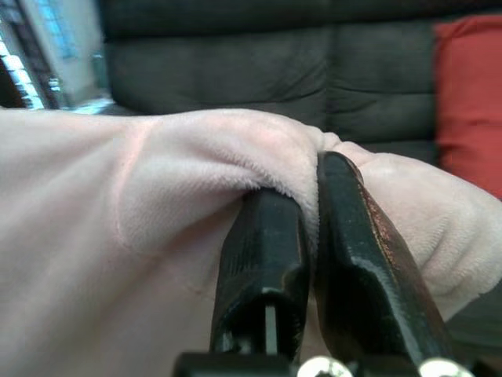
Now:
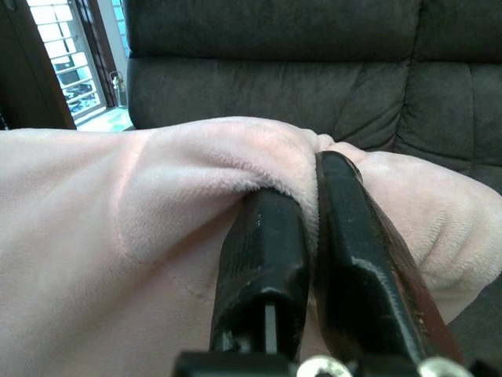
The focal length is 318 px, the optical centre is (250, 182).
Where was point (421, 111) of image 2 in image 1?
[345, 60]
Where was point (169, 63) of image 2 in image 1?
[138, 43]
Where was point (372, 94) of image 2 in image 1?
[308, 51]
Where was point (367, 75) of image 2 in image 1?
[302, 37]
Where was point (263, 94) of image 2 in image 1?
[225, 60]
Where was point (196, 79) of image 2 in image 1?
[165, 55]
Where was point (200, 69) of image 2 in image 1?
[167, 46]
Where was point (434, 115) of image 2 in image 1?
[354, 62]
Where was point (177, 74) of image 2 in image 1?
[147, 52]
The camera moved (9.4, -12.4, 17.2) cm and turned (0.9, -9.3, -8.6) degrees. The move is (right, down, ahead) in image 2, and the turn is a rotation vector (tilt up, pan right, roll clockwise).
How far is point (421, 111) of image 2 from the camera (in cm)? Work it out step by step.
In image 1: (345, 60)
Lens distortion: small
With the camera's turn undone = (345, 60) rotated by (-0.9, 9.3, 8.6) degrees = (422, 78)
Shift in y = 78 - 111 = -33 px
Pixels from centre = 78 - 182 = -104 px
Depth = (focal length * move down - pixels from centre * move ahead) / shift = (318 * (-12.4) - (-104) * 17.2) / (-33) = (-3943.2 - (-1788.8)) / (-33) = -2154.4 / (-33) = 65.3 cm
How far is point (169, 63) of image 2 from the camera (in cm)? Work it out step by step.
In image 1: (138, 43)
Lens distortion: small
With the camera's turn undone = (138, 43) rotated by (-0.9, 9.3, 8.6) degrees = (214, 43)
Shift in x = 214 - 169 = 45 px
Pixels from centre = 214 - 250 = -36 px
Depth = (focal length * move right - pixels from centre * move ahead) / shift = (318 * 9.4 - (-36) * 17.2) / 45 = (2989.2 - (-619.2)) / 45 = 3608.4 / 45 = 80.2 cm
